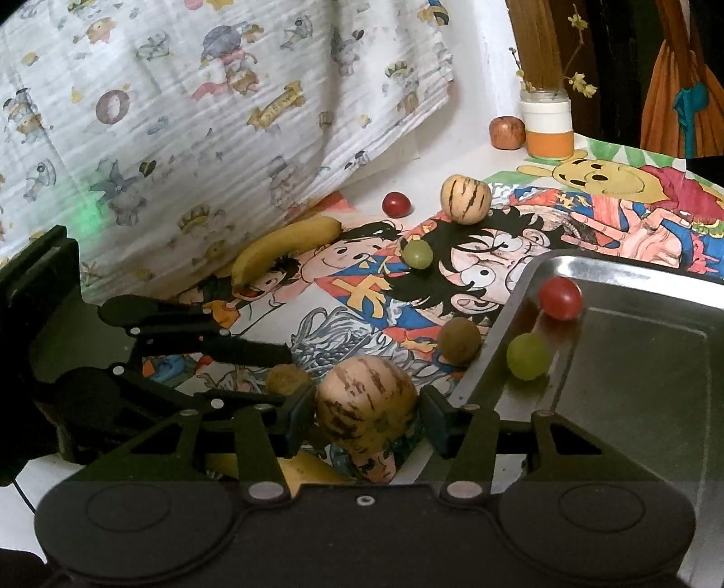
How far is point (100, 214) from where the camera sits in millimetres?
240

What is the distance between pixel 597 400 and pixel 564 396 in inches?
0.79

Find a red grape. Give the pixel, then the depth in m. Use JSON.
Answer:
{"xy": [560, 299], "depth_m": 0.192}

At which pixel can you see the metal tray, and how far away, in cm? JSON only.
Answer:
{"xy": [634, 385], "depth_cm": 14.5}

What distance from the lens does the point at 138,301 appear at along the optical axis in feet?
0.68

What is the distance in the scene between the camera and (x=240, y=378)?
0.769ft

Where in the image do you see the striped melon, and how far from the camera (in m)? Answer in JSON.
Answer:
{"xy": [367, 394], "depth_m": 0.143}

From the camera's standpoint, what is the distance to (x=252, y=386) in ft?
0.75

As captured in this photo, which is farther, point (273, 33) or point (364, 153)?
point (364, 153)

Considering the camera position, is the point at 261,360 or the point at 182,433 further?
the point at 261,360

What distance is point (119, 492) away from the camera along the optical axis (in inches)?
1.74

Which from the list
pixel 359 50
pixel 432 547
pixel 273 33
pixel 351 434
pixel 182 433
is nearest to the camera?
pixel 432 547

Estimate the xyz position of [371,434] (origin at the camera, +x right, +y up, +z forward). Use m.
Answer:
(0.002, -0.055, 0.144)

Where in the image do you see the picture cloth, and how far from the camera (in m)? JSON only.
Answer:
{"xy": [362, 290], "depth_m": 0.277}

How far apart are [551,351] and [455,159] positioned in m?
0.41

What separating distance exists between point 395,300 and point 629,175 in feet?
1.27

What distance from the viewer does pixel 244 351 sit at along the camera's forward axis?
0.705ft

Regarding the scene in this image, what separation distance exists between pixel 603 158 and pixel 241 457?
0.57m

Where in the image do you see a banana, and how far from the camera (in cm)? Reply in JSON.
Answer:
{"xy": [308, 471], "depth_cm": 13.8}

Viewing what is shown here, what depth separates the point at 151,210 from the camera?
26.9 cm

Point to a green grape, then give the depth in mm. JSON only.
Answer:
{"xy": [527, 356], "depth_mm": 169}

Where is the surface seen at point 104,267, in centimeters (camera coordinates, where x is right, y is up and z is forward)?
(-26.1, 4.4, 26.1)

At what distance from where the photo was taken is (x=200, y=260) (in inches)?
12.72
